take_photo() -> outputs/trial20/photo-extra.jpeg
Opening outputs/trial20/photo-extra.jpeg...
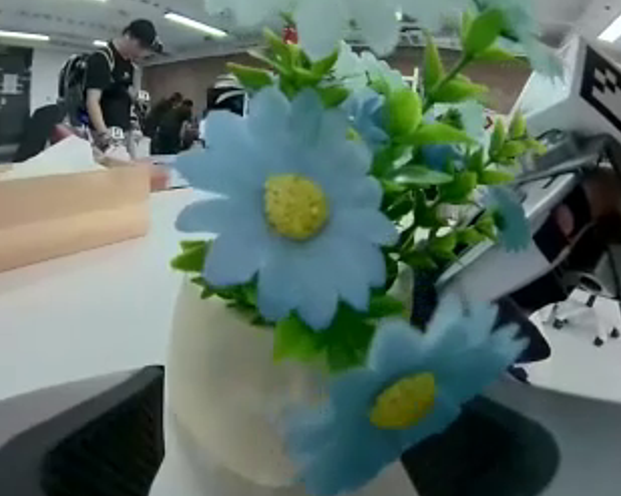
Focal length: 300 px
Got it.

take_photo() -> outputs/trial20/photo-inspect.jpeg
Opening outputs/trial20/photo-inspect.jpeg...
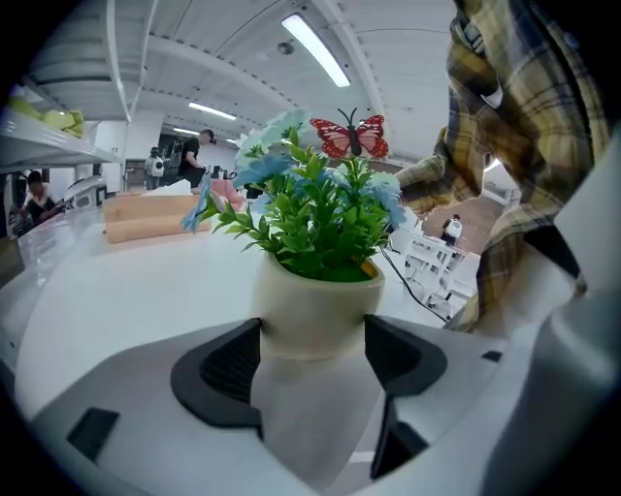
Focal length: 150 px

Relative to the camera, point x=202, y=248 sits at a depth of 9.0 inches.
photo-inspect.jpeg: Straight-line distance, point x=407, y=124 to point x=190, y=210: 149.8 inches.
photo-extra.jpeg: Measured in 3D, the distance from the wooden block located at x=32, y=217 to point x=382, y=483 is 12.4 inches.
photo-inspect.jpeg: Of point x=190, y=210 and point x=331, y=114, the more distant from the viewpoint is point x=331, y=114.
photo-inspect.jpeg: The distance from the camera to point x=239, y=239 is 11.8 inches.
